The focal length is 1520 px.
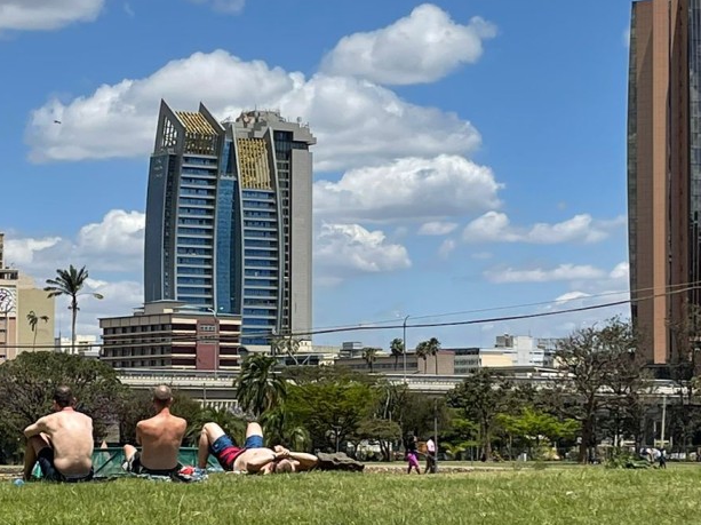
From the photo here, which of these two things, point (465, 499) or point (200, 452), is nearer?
point (465, 499)

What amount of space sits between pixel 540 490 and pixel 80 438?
790 cm

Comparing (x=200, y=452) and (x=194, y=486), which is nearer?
(x=194, y=486)

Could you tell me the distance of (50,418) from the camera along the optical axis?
1026 inches

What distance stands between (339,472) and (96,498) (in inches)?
517

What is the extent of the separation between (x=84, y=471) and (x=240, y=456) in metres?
7.69

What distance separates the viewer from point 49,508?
19.7 m

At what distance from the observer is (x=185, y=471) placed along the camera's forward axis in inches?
1093

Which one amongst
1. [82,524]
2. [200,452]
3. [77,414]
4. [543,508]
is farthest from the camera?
[200,452]

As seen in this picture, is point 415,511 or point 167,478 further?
point 167,478

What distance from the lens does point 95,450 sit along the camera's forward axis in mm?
30359

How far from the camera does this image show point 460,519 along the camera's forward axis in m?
19.2

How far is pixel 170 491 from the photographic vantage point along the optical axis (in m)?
23.2

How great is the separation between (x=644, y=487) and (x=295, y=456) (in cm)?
1060

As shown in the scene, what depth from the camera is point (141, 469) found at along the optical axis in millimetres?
28101

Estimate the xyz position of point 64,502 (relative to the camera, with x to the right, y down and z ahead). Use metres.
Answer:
(-3.88, 3.26, 20.52)

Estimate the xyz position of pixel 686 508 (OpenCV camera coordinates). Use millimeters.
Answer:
(4681, 3429, 21371)

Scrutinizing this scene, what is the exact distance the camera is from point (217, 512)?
64.2 ft

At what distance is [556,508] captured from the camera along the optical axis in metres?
21.3

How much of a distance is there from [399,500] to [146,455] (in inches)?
260

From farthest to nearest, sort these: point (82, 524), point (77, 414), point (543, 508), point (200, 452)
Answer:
1. point (200, 452)
2. point (77, 414)
3. point (543, 508)
4. point (82, 524)

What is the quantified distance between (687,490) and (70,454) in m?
10.5

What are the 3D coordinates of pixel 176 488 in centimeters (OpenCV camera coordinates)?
(-273, 355, 2380)
